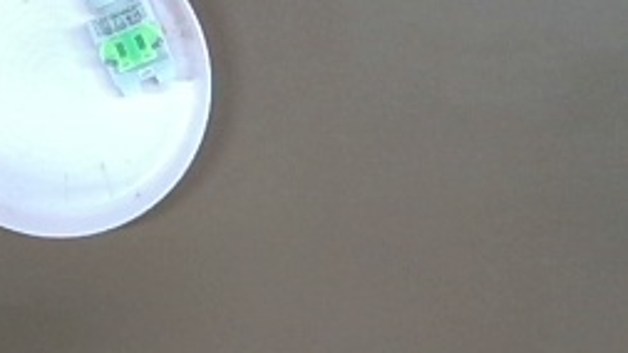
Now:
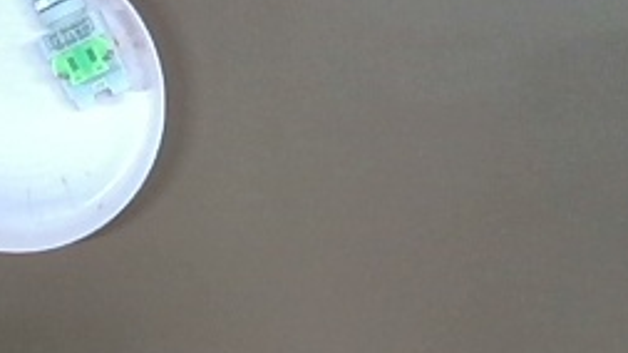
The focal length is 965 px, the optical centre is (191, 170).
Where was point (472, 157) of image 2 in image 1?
[515, 164]
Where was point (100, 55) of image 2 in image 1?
[149, 43]
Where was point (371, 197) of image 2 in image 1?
[410, 199]
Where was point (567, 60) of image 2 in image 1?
[615, 71]
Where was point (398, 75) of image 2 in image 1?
[445, 78]
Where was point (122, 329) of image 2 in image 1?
[153, 319]
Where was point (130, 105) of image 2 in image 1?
[174, 94]
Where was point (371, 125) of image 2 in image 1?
[415, 126]
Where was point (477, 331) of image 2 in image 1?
[509, 338]
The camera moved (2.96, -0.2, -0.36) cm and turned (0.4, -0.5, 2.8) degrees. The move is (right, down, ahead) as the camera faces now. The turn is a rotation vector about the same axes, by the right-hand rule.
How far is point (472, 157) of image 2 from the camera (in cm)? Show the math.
Match in image 1: (515, 164)
Lens distortion: small
Without the rotation = (515, 164) rotated by (-0.4, 0.5, -2.8) degrees = (524, 155)
Shift in x = 524 - 472 = 52 px
Pixels from centre = 524 - 191 = 333 px
Depth = (focal length · move right - pixels from centre · move ahead) / shift = (965 · 2.96 - 333 · (-0.36)) / 52 = (2856.4 - (-119.88)) / 52 = 2976.28 / 52 = 57.2 cm
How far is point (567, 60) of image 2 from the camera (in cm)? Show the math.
Match in image 1: (615, 71)
Lens distortion: small
Without the rotation = (615, 71) rotated by (-0.4, 0.5, -2.8) degrees = (620, 57)
Shift in x = 620 - 567 = 53 px
Pixels from centre = 620 - 191 = 429 px
Depth = (focal length · move right - pixels from centre · move ahead) / shift = (965 · 2.96 - 429 · (-0.36)) / 53 = (2856.4 - (-154.44)) / 53 = 3010.84 / 53 = 56.8 cm
